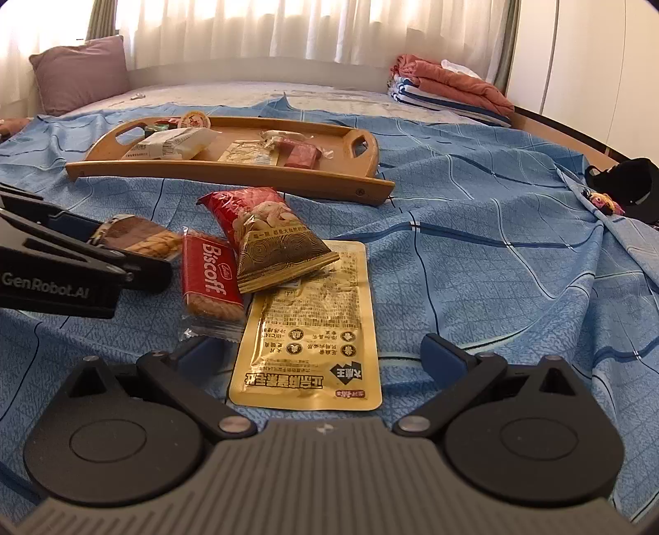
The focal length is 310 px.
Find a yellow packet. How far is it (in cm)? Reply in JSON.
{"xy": [307, 353], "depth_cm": 13.3}
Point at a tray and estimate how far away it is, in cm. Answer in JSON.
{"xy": [344, 177], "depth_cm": 27.2}
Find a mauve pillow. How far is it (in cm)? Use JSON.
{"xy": [94, 77], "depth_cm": 101.9}
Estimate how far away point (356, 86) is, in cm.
144.9
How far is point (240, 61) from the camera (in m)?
1.350
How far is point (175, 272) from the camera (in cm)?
16.4
